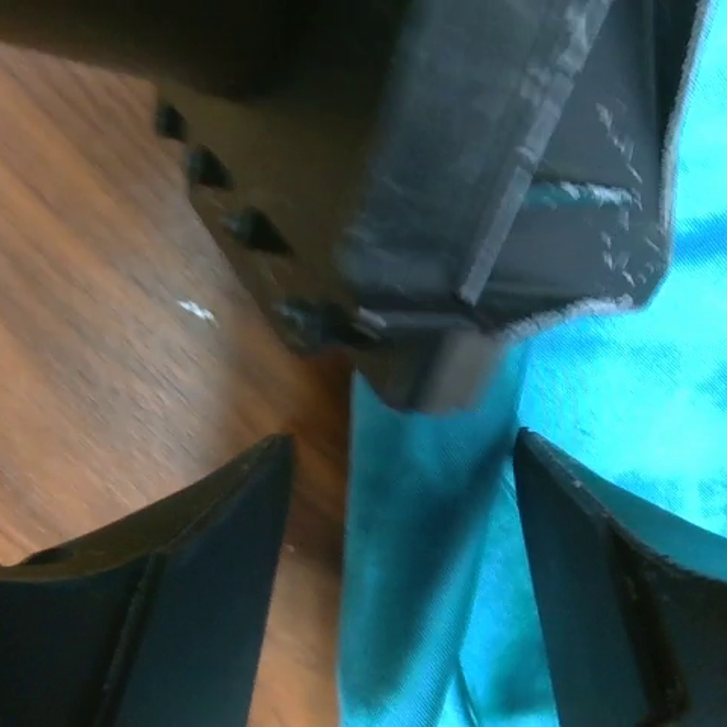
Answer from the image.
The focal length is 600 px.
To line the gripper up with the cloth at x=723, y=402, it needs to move 0.086 m to the right.
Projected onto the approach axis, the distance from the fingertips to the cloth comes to 0.013 m.
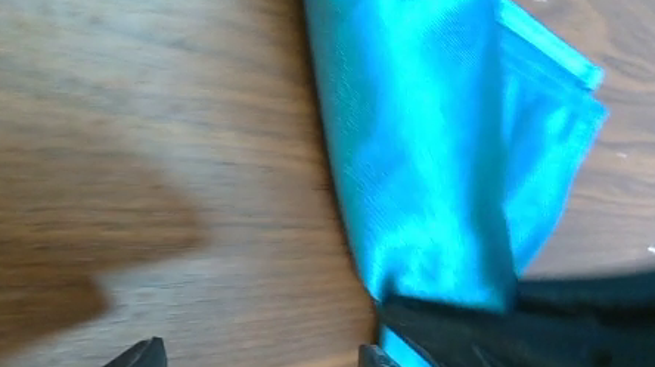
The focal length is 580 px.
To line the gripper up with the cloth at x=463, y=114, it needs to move 0.060 m to the right.
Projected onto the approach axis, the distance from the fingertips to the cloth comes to 0.064 m.
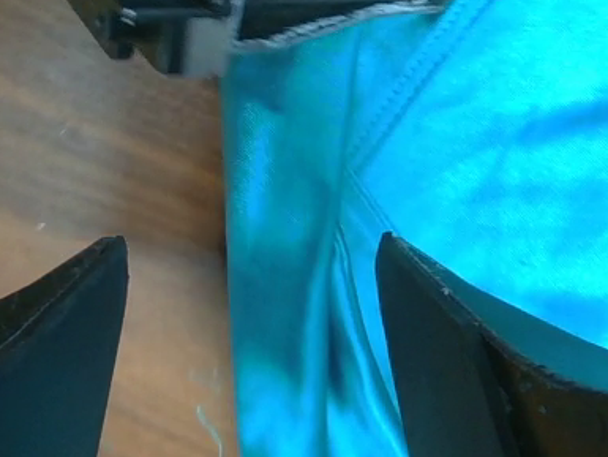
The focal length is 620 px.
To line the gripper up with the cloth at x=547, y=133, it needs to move 0.087 m to the right.
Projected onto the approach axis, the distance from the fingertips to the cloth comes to 0.044 m.
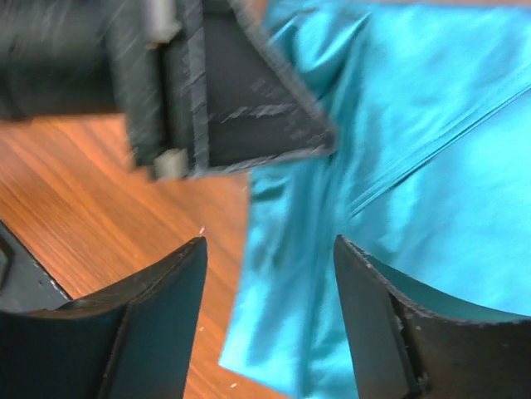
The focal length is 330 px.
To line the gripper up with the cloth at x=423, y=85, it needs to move 0.078 m to the right.
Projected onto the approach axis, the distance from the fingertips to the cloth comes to 0.069 m.
